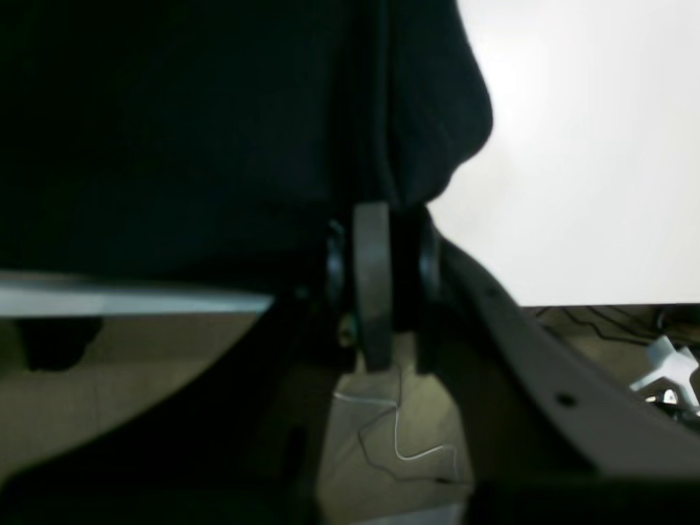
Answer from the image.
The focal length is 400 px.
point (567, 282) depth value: 17 cm
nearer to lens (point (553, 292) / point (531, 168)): point (531, 168)
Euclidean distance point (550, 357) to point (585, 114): 12 cm
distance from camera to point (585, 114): 14 cm
